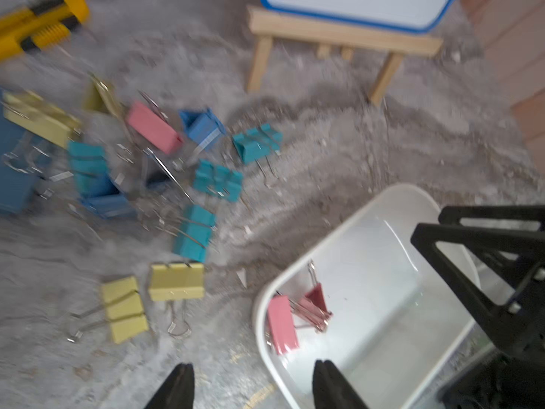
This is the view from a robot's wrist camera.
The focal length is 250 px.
Left or right: which way must the jaws travel to line up with the yellow clip near (176,280)?
[A] left
[B] right
A
What is the forward (approach-axis) distance from the jaw tips to the yellow clip near (176,280)?
[A] 13.5 cm
[B] 21.6 cm
A
What lateral offset do the fingertips have to make up to be aligned with the blue clip near (256,143)? Measure in cm.
Right: 0.3 cm
Would moving the gripper 36 cm in its pointing direction leave it still before the blue clip near (256,143)?
[A] No
[B] Yes
A
